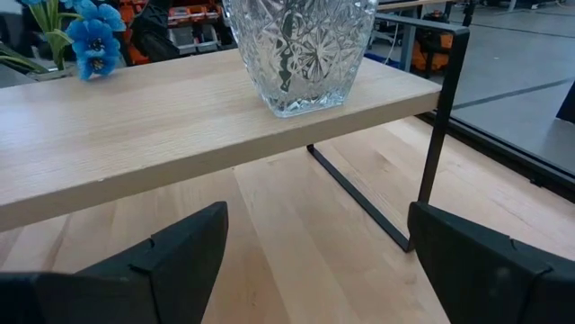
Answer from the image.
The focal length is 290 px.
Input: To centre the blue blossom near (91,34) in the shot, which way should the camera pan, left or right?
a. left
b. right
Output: a
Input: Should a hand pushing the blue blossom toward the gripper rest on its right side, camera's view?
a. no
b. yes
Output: a
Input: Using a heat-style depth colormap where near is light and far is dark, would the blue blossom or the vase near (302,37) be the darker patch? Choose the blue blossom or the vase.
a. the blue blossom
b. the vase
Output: a
